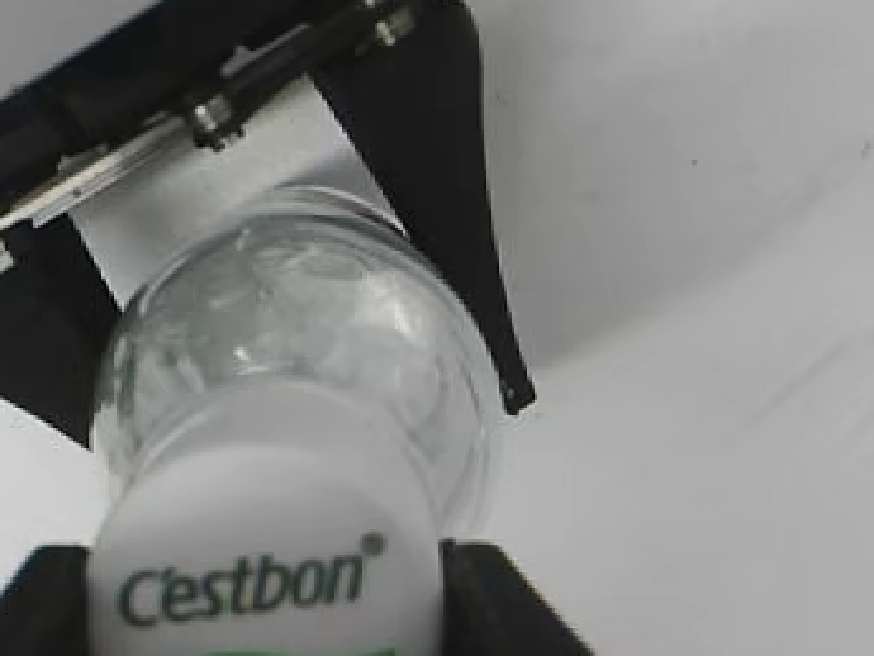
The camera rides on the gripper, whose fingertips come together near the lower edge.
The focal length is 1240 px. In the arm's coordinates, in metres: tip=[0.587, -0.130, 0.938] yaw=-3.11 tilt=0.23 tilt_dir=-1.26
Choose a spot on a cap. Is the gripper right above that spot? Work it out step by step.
Cap: pixel (262, 624)
Spot straight below the gripper: (267, 647)
Offset right in the picture ≈ 0.000 m
Offset up in the picture ≈ 0.010 m
Picture right, in the arm's axes = (cos(yaw), sin(yaw)) = (cos(-3.11), sin(-3.11)) = (-1.000, -0.032)
Picture up, in the arm's axes = (-sin(yaw), cos(yaw)) = (0.032, -1.000)
Move = offset right * picture right + offset up * picture up = 0.000 * (-1.000, -0.032) + 0.010 * (0.032, -1.000) = (0.000, -0.010) m
New position = tip + move = (0.587, -0.130) + (0.000, -0.010) = (0.587, -0.140) m
Distance to move = sqrt(0.000^2 + (-0.010)^2) = 0.010 m
Lined up (within 0.02 m)? 0.010 < 0.02, so yes
